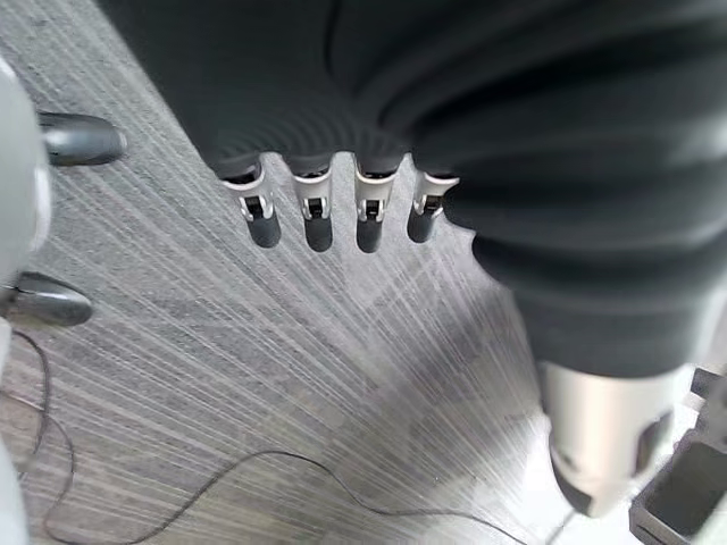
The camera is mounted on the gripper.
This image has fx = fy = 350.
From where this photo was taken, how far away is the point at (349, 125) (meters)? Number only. 0.067
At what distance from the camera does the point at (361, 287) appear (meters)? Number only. 0.822
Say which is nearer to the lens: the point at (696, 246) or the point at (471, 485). point at (696, 246)
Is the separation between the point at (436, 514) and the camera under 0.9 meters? no
